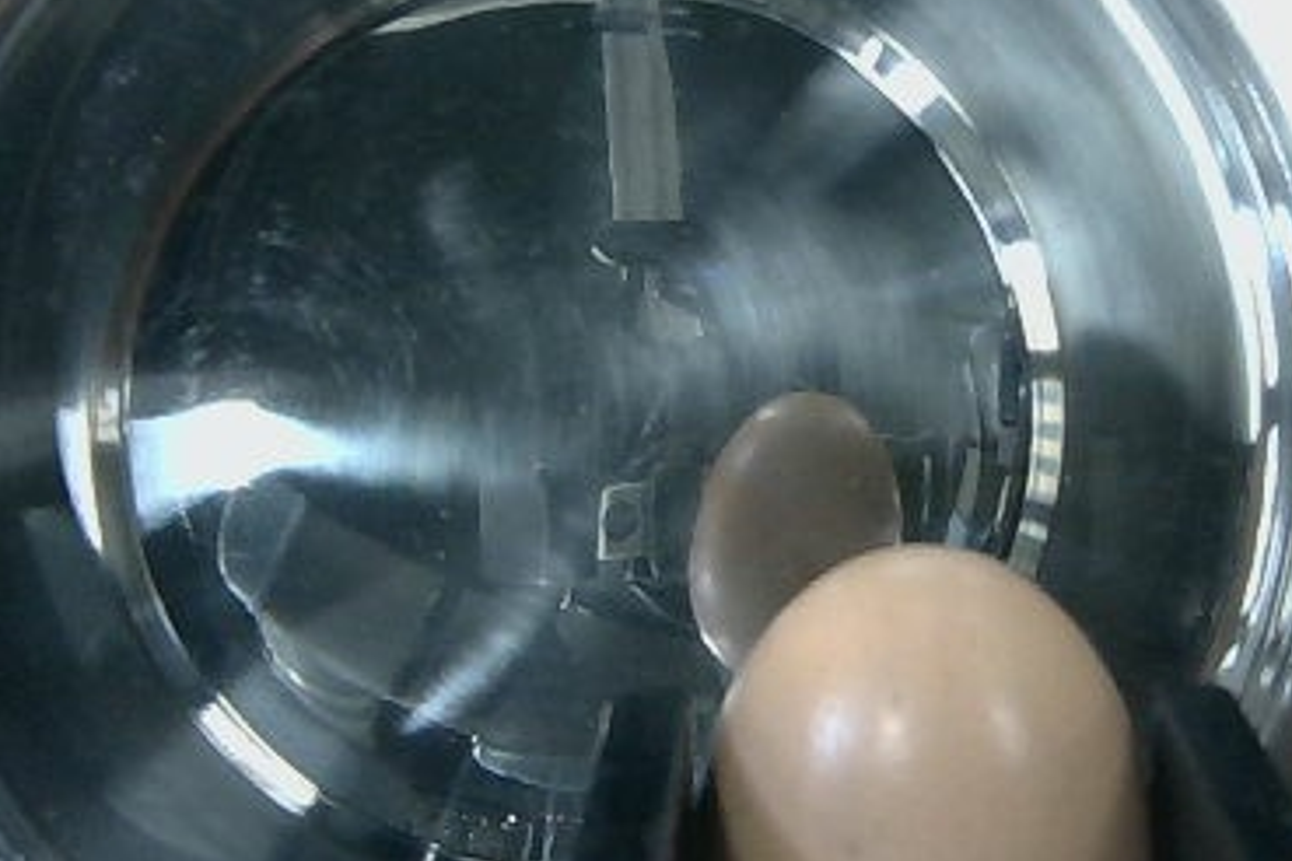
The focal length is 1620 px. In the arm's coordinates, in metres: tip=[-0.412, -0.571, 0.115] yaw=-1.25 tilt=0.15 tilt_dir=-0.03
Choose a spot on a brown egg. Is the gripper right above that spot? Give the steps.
Brown egg: at (933, 859)
Spot straight below the gripper: (915, 782)
Error right in the picture: about -0.002 m
Error up in the picture: about 0.003 m
Picture right, in the arm's axes = (cos(yaw), sin(yaw)) = (cos(-1.25), sin(-1.25)) = (0.315, -0.949)
Picture up, in the arm's axes = (-sin(yaw), cos(yaw)) = (0.949, 0.315)
Move = error right * picture right + error up * picture up = -0.002 * (0.315, -0.949) + 0.003 * (0.949, 0.315) = (0.002, 0.003) m
Target = tip + move = (-0.412, -0.571) + (0.002, 0.003) = (-0.410, -0.568) m
Distance to move = sqrt(0.002^2 + 0.003^2) = 0.004 m
Lined up (within 0.02 m)? 0.004 < 0.02, so yes
